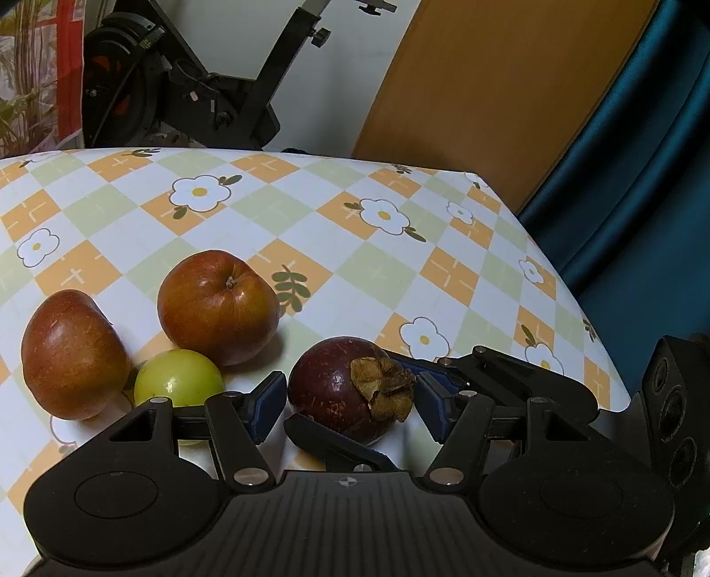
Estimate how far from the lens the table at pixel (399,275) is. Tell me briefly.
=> Roughly 270 mm.
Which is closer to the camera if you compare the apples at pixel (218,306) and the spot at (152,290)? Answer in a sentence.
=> The apples at pixel (218,306) are nearer.
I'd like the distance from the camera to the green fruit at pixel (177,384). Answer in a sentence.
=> It's roughly 122 mm from the lens.
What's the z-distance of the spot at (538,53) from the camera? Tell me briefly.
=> Somewhere near 314 mm.
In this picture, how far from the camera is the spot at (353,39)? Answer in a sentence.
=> I'd say 757 mm.
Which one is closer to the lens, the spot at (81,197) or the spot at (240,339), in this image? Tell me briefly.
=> The spot at (240,339).
